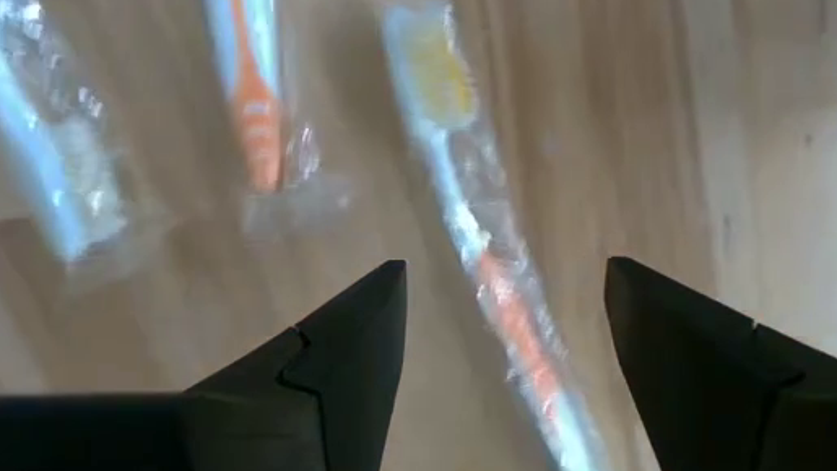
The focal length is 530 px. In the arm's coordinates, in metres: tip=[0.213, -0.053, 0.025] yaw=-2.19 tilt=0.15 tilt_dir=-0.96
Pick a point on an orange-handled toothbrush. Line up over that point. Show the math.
Orange-handled toothbrush: at (464, 203)
Going straight down, the gripper lands at: (496, 224)
Gap right in the picture ≈ -0.009 m
Gap up in the picture ≈ 0.006 m
Picture right, in the arm's axes = (cos(yaw), sin(yaw)) = (cos(-2.19), sin(-2.19)) = (-0.580, -0.814)
Picture up, in the arm's axes = (-sin(yaw), cos(yaw)) = (0.814, -0.580)
Move = gap right × picture right + gap up × picture up = -0.009 × (-0.580, -0.814) + 0.006 × (0.814, -0.580) = (0.010, 0.004) m
New position = tip + move = (0.213, -0.053) + (0.010, 0.004) = (0.223, -0.049) m
Distance to move = √(0.010² + 0.004²) = 0.011 m
Lined up to begin with (within 0.02 m)? 0.011 < 0.02, so yes
